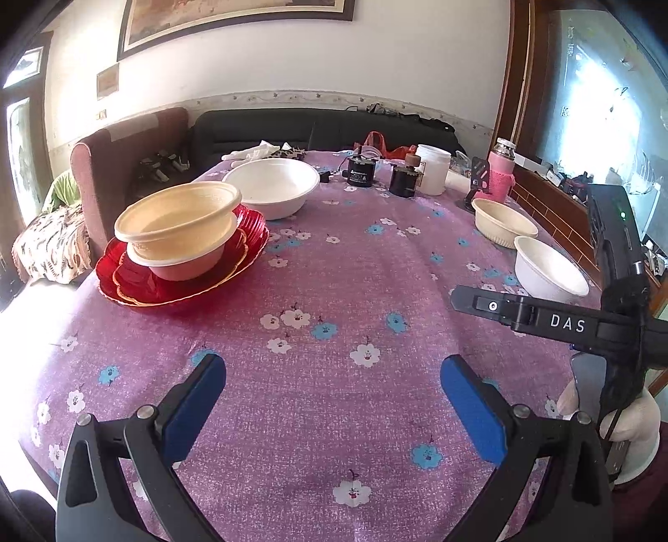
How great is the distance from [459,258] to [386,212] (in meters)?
0.150

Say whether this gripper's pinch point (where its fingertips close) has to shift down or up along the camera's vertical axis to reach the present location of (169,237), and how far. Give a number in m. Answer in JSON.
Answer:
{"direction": "up", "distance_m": 0.071}

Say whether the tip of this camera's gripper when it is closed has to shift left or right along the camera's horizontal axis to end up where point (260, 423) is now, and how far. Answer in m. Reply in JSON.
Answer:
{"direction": "left", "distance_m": 0.051}

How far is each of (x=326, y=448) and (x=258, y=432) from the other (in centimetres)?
4.7

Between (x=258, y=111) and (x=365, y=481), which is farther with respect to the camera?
(x=258, y=111)

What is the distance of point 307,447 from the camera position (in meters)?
0.146

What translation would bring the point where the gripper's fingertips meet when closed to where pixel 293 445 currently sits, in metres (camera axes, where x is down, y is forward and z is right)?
(0.076, 0.015, -0.027)

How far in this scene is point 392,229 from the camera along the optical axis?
1.198 ft

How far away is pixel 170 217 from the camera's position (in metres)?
0.270

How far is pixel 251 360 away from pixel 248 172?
335 mm

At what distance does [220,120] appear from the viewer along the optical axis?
4.317 ft

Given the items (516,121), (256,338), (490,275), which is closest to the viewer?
(256,338)

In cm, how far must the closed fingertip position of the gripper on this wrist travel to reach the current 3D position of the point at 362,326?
11.0

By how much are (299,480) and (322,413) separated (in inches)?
2.17

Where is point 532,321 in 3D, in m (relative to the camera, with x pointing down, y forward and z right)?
(0.021, 0.101, 0.101)

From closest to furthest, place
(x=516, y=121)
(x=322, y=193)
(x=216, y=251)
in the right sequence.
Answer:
(x=216, y=251) → (x=322, y=193) → (x=516, y=121)

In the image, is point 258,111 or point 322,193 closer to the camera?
point 322,193

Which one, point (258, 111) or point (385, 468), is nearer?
point (385, 468)

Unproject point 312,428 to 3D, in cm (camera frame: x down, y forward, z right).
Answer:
(10.3, 15.9, -1.5)

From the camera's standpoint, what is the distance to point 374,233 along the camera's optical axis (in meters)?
0.373

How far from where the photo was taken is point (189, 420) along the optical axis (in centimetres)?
6.9

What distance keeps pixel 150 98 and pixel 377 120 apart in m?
1.798

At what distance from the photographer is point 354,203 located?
1.450 ft

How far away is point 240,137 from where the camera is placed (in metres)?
1.365

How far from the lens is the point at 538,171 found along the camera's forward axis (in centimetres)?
99.8

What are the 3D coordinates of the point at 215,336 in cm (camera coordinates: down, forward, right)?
(4.9, 20.8, -10.6)

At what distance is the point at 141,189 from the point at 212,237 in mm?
1292
